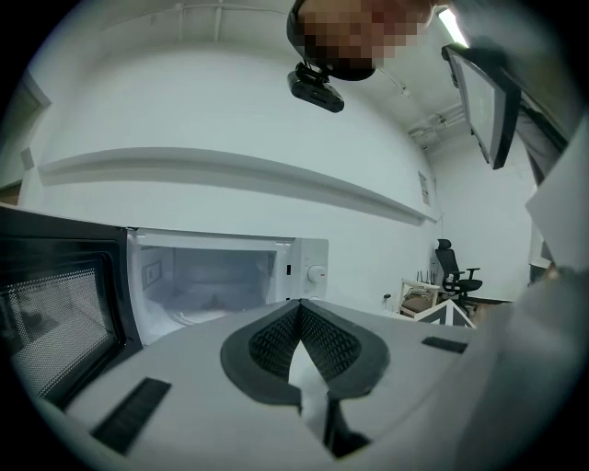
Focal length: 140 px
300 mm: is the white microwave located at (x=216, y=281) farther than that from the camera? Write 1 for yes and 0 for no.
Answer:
1
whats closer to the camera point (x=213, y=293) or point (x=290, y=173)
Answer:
point (x=213, y=293)
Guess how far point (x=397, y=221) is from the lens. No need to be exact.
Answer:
1442 mm
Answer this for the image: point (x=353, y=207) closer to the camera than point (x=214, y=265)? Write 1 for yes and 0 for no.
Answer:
0
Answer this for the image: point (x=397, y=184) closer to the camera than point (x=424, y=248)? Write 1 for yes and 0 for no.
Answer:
1
